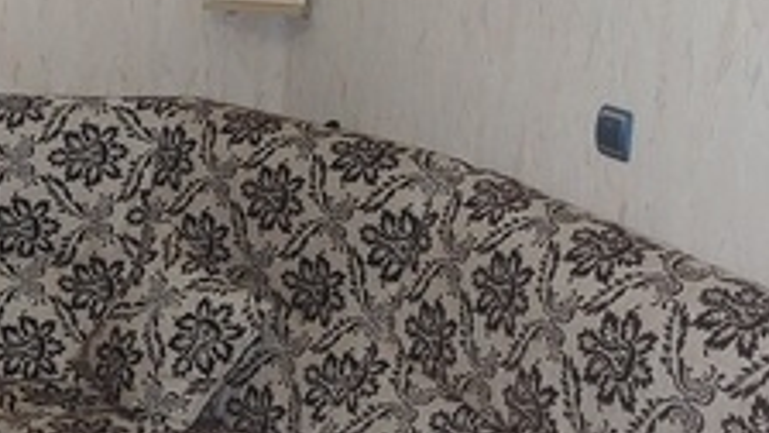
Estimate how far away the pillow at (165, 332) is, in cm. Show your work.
Endpoints: (230, 275), (120, 409)
Actual size ≈ 32.5 cm
Size in pixels = sqrt((230 - 120)^2 + (409 - 275)^2) = 173 px
Focal length ≈ 1430 px
Distance = focal length * actual size / size in pixels = 1430 * 32.5 / 173 = 268.6 cm
